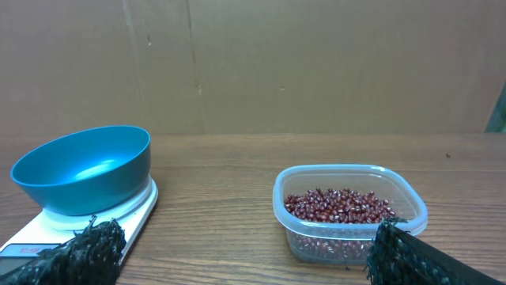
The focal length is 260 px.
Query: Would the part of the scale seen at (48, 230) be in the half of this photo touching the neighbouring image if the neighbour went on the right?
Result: No.
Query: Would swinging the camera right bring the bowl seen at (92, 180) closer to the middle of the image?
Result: No.
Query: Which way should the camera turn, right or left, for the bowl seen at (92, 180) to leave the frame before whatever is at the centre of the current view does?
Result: Right.
